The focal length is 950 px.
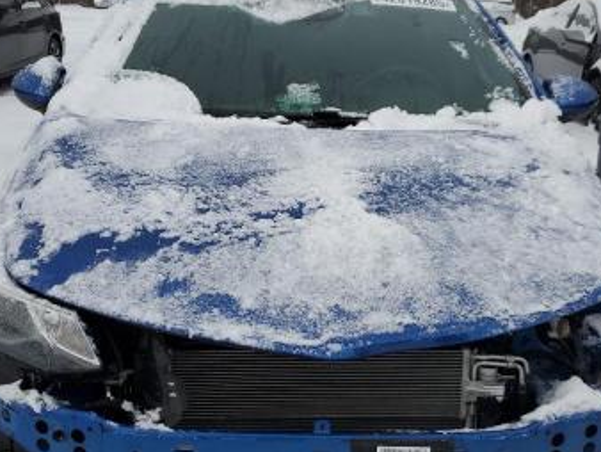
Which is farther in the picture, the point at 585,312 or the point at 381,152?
the point at 381,152

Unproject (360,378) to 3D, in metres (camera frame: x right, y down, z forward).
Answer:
(0.15, 0.37, 2.30)

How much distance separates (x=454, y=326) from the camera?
2.24 m

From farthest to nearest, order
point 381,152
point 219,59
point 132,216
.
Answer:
point 219,59 > point 381,152 > point 132,216

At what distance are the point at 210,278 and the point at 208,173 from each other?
1.92 feet

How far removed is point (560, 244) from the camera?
260 centimetres

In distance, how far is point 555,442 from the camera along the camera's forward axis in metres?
2.28

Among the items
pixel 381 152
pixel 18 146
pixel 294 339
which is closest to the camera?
pixel 294 339

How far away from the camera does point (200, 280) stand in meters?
2.35

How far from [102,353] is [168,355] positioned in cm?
16

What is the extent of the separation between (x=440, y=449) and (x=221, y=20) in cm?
225

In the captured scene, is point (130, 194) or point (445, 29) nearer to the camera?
point (130, 194)

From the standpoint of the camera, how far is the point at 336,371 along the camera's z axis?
229 centimetres

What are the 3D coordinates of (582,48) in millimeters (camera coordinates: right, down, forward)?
(3128, -1960, 10559)

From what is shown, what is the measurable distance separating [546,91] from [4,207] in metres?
2.23

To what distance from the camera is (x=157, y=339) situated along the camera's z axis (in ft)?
7.70

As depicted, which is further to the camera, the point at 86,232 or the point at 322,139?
the point at 322,139

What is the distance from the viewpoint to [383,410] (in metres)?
2.30

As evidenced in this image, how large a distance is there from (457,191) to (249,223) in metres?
0.66

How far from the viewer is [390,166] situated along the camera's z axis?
2.97 m

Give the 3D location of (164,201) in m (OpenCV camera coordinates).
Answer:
(-0.38, -0.07, 2.68)

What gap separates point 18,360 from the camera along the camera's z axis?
2.31 m

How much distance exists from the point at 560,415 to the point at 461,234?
57cm
